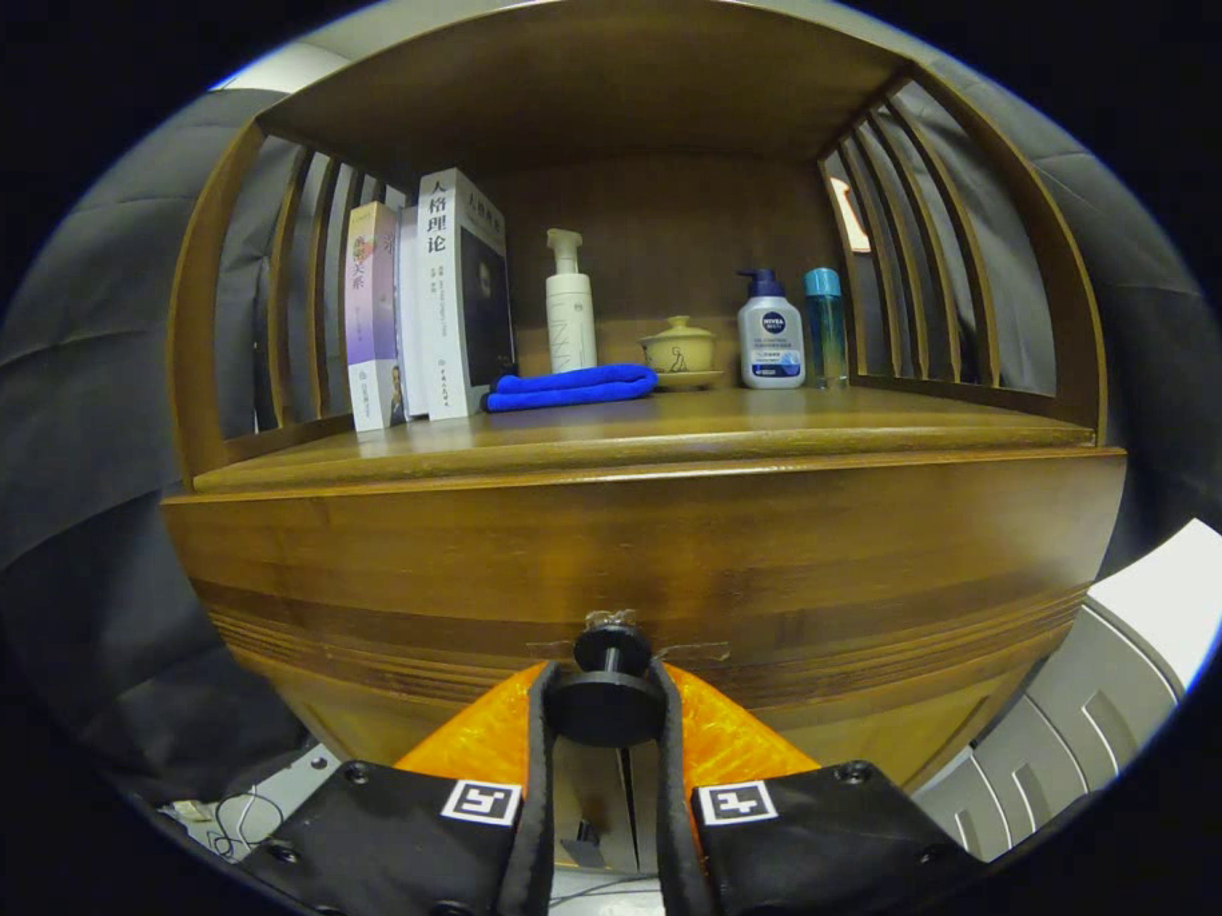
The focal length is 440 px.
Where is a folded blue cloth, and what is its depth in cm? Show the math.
Position in the image: (570, 387)
Edges: (487, 396), (657, 378)
Span in pixels = sqrt((657 - 487)^2 + (396 - 378)^2) = 171 px
True span ≈ 13.4 cm
Distance from the camera = focal length * true span / span in pixels = 440 * 13.4 / 171 = 34.5 cm
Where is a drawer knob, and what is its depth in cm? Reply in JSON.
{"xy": [605, 705], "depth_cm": 11.1}
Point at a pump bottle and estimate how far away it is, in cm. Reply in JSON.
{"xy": [568, 303], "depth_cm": 36.1}
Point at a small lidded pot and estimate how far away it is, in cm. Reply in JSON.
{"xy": [681, 350], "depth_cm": 37.7}
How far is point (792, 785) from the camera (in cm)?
6.2
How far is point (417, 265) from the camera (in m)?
0.287
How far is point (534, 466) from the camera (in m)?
0.151
